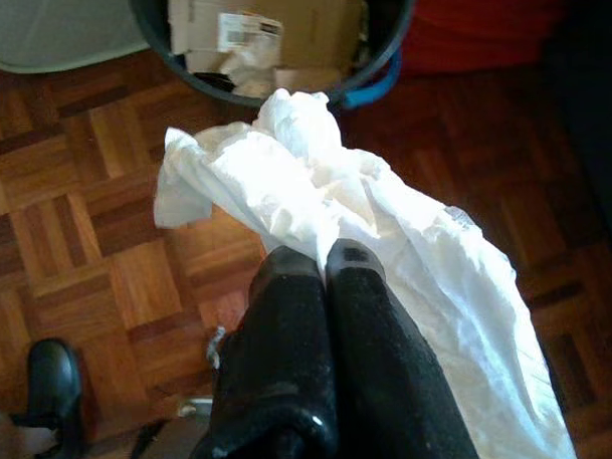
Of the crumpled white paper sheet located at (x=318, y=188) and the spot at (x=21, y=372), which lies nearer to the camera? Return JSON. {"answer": "crumpled white paper sheet located at (x=318, y=188)"}
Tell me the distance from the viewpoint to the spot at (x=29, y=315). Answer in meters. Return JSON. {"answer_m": 0.675}
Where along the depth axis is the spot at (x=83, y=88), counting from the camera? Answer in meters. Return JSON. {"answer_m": 0.691}
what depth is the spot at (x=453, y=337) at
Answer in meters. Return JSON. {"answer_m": 0.105}
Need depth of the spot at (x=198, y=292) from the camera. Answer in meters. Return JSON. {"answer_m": 0.680}
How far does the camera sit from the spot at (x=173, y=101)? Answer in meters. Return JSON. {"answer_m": 0.690}
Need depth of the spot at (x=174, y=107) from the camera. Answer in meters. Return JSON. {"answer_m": 0.690}
